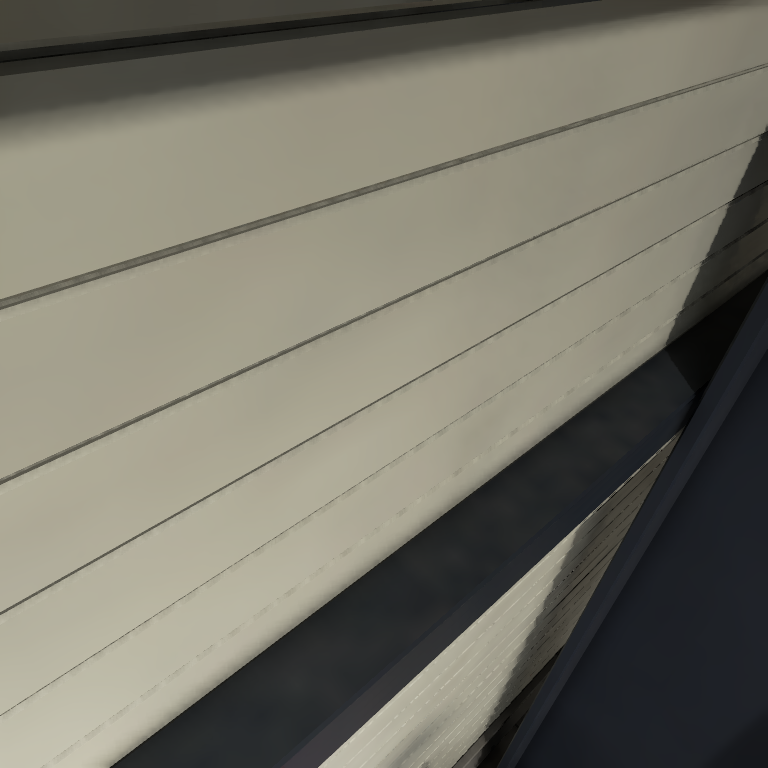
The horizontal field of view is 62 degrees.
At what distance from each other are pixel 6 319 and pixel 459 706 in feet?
5.388

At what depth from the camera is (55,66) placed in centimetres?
25.0

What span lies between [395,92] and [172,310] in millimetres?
183

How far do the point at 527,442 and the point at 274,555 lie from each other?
0.442 metres

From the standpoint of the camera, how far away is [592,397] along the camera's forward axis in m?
0.990

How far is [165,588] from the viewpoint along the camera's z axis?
1.584ft

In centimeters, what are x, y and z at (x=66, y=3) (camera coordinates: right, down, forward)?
(-12.0, -14.4, 24.0)

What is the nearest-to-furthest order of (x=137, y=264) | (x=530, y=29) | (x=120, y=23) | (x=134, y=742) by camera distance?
(x=120, y=23) → (x=137, y=264) → (x=530, y=29) → (x=134, y=742)

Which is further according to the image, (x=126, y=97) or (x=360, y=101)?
(x=360, y=101)

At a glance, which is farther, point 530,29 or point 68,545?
point 530,29

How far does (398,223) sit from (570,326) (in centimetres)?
39.2

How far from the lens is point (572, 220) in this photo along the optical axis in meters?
0.635

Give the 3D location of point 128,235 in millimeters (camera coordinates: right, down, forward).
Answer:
(-124, -72, 308)

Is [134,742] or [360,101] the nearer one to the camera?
[360,101]

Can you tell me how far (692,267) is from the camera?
1001 mm

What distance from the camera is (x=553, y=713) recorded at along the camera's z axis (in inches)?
75.83

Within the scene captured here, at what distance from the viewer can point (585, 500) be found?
0.875 meters

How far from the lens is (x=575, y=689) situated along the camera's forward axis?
1792 mm

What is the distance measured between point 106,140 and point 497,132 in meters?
0.288

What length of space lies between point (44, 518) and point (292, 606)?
338 mm

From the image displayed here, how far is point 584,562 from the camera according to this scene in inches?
70.62

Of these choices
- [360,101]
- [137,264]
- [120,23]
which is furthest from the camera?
[360,101]

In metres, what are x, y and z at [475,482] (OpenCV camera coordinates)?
(0.119, 0.128, 0.830)
